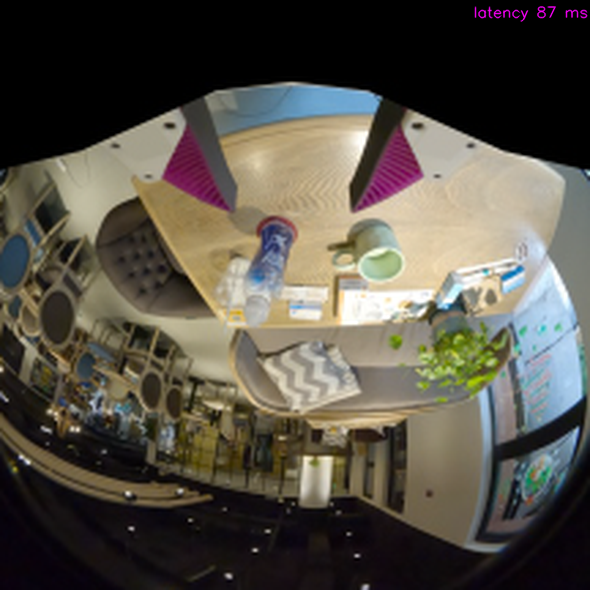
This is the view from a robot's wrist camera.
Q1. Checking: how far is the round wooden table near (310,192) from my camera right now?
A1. 0.437 m

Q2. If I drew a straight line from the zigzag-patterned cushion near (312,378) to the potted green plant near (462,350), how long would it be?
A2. 0.969 m

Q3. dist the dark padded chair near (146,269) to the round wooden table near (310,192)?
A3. 0.819 m

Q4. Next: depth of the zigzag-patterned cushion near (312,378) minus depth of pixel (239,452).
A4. -3.838 m

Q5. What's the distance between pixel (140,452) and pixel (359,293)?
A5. 7.138 m

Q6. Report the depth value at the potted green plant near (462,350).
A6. 0.530 m

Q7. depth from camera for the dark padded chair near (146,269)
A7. 0.890 m

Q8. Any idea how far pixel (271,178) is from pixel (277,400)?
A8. 1.426 m

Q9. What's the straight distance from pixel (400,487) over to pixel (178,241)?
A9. 4.424 m

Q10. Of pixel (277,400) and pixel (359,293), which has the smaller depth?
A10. pixel (359,293)

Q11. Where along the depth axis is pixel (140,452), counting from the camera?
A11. 4.303 m

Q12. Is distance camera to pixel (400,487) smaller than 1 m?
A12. nope

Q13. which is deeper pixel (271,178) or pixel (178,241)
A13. pixel (178,241)

